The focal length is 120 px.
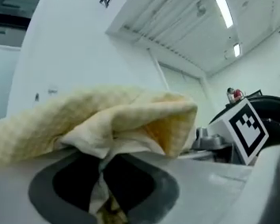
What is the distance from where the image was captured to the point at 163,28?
2277mm

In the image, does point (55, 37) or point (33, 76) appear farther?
point (55, 37)

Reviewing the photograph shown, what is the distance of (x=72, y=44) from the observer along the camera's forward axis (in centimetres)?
111.2

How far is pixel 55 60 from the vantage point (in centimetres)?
92.0

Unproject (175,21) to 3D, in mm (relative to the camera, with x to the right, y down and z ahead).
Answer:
(876, -1820, 2141)

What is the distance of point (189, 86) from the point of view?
3.93 meters

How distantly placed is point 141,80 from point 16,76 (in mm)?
1630

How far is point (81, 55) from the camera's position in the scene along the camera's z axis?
117.0 cm

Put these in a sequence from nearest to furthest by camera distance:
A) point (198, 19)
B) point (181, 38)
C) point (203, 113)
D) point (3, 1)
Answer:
point (3, 1) → point (198, 19) → point (181, 38) → point (203, 113)

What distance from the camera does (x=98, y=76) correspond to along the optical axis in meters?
1.27

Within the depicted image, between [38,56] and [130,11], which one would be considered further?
[130,11]

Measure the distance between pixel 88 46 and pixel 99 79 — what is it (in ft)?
1.68

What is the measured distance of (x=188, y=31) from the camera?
2.57m

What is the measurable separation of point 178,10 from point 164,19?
13.86 inches

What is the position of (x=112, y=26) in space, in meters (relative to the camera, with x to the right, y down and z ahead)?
(-0.357, -1.357, 1.564)

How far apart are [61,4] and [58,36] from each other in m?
0.85

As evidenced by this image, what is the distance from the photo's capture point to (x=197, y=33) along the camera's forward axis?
9.015 ft

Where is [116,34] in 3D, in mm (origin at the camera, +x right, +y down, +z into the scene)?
(-335, -1344, 1779)

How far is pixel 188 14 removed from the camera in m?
2.06

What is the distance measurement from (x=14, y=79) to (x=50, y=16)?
1.12 m

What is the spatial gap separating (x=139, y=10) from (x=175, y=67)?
2234mm

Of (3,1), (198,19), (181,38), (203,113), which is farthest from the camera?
(203,113)

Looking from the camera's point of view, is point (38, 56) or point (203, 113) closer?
point (38, 56)
